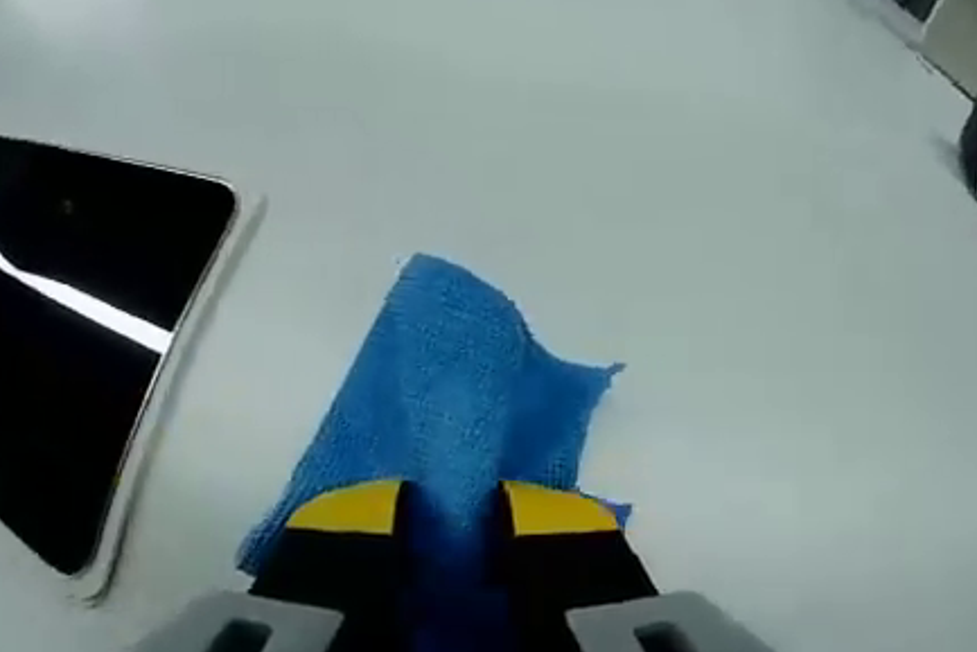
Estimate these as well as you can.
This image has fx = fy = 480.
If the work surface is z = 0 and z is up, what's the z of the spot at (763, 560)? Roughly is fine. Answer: Its height is 0cm.
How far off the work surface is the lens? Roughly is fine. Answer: It's 14cm up.
